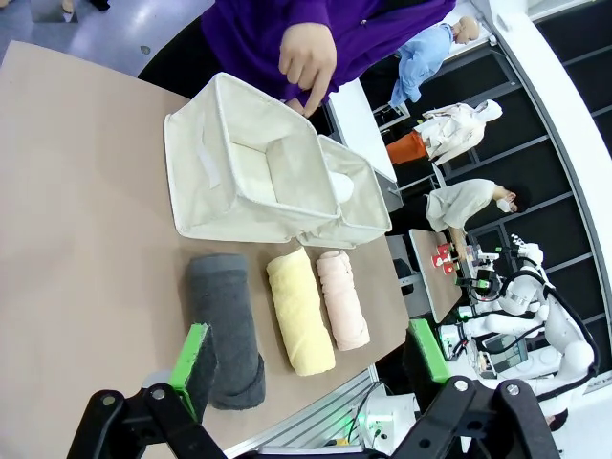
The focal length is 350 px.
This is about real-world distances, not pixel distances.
distance from the spot at pixel (488, 149) to the spot at pixel (355, 337) is roughly 399 cm
The camera is separated from the spot at pixel (531, 28) by 322 cm.
The spot at pixel (570, 254) has a depth from the camera of 320 cm.
The straight-line distance between the spot at pixel (252, 378) and the spot at pixel (177, 153) is 35 cm.
The distance from the camera to the spot at pixel (301, 391) is 58 cm.
Of the spot at pixel (355, 337) and the spot at pixel (177, 153), the camera is closer to the spot at pixel (177, 153).
The spot at pixel (252, 378) appears at a camera distance of 41 cm.
